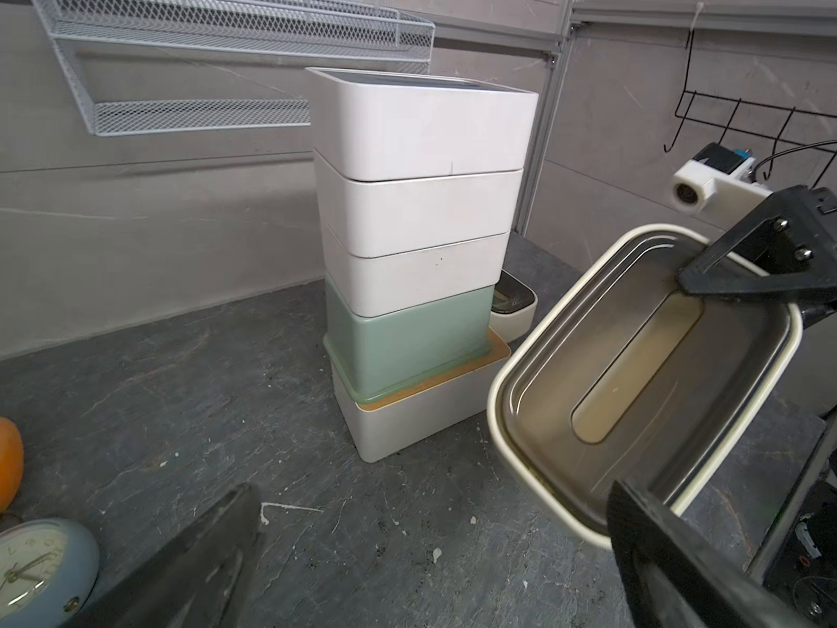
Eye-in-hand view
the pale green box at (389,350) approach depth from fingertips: 24.3 cm
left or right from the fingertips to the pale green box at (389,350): left
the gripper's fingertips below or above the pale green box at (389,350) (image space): below
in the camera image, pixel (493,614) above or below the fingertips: below
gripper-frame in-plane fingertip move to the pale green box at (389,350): left by 4.7 cm / down by 11.5 cm
